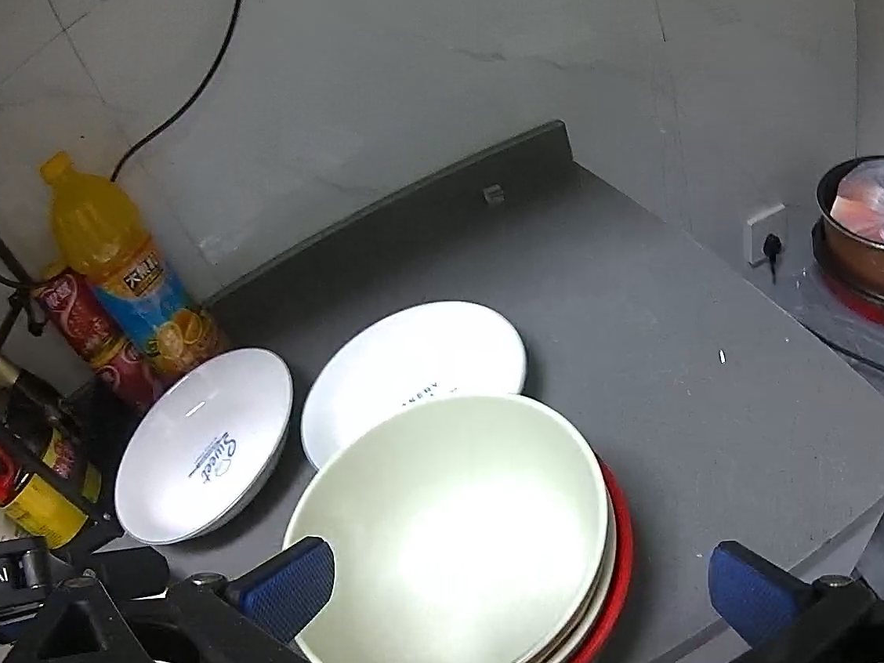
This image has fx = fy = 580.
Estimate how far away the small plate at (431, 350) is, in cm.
42.2
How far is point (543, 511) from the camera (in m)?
0.27
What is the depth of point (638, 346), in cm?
39.9
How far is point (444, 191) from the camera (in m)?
0.57
